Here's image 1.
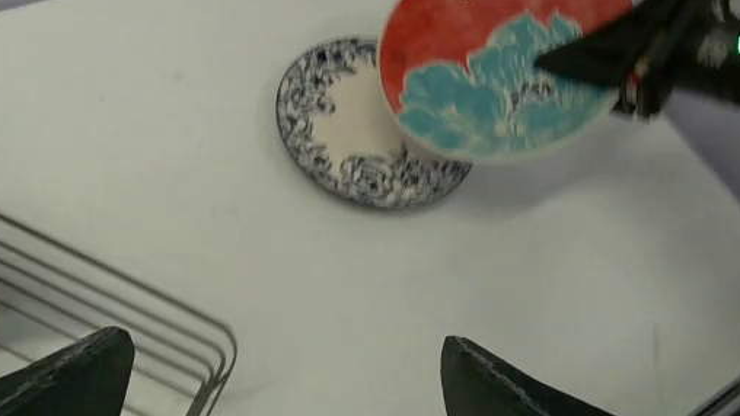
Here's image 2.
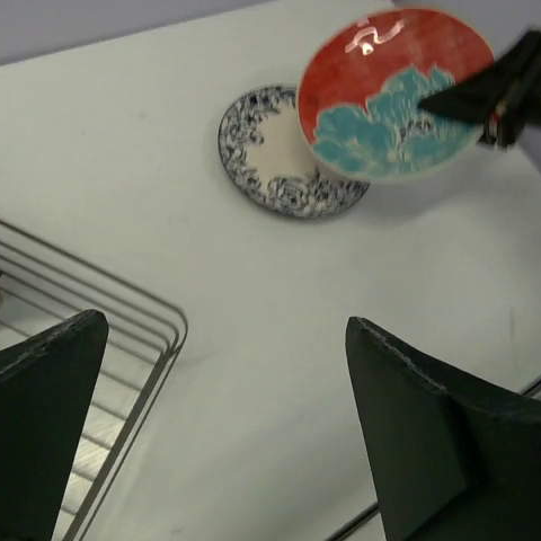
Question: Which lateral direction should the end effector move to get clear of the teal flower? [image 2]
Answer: left

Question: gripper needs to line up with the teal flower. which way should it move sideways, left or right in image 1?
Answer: right

